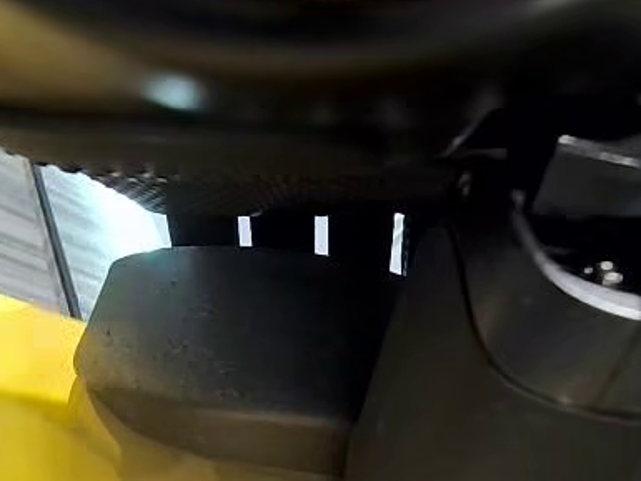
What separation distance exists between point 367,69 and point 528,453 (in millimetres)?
48

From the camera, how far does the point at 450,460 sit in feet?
0.209

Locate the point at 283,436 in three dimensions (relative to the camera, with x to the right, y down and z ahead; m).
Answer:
(-0.006, 0.033, 0.080)

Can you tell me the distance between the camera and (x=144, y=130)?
0.057 meters

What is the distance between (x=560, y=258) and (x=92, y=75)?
0.052 m

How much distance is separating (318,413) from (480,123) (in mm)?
49

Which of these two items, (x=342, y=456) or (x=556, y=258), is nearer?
(x=556, y=258)

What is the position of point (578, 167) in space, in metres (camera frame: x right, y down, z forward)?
(0.026, -0.007, 0.053)

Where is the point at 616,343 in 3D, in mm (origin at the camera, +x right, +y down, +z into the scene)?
(31, 11, 52)

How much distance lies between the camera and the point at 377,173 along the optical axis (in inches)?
2.54

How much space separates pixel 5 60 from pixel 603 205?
0.063 metres

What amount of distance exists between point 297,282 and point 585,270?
0.156ft

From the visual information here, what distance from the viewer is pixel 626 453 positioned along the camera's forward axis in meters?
0.057

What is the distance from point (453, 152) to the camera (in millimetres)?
57

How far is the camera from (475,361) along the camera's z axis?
59mm

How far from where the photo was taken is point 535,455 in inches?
2.32

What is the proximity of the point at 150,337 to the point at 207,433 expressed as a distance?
22mm

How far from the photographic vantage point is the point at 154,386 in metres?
0.087

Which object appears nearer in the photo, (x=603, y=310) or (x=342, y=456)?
(x=603, y=310)

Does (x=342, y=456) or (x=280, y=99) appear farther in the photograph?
(x=342, y=456)

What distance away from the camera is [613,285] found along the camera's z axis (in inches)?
2.09
